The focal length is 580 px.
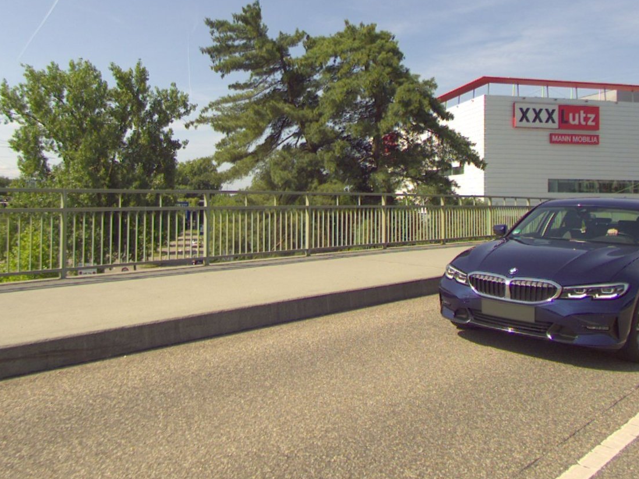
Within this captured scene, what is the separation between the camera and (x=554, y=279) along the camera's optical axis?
560cm

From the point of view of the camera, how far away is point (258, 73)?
2561cm

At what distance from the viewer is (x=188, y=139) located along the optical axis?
159 ft

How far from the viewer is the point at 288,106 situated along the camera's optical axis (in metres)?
23.5

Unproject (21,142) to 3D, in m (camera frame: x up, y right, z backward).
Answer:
(7.08, -22.79, -41.40)

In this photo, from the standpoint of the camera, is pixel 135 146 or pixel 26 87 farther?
pixel 135 146

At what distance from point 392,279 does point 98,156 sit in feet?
134

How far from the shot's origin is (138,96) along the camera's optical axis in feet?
153

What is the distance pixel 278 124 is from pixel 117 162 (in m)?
21.9

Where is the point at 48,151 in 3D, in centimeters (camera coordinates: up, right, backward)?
(689, -2219, -4466)

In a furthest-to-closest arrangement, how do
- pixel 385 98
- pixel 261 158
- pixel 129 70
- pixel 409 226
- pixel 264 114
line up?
pixel 129 70 > pixel 261 158 > pixel 264 114 > pixel 385 98 > pixel 409 226

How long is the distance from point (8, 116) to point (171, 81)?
43.3 ft

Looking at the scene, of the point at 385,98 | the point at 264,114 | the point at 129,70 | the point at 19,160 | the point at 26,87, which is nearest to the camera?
the point at 385,98

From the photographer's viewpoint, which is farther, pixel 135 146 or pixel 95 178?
pixel 135 146

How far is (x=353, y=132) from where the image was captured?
20.4m

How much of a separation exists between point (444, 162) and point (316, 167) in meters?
4.69

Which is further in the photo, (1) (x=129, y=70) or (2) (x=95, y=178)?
(1) (x=129, y=70)

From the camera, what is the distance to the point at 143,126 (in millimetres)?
44996

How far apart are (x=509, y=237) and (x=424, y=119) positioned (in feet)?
49.5

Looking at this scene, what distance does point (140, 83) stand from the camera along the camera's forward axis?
43120 mm

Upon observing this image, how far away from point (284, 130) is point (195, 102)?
23.5m

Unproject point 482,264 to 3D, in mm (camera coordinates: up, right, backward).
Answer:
(-229, 1623, -6155)

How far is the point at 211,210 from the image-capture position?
9611 millimetres
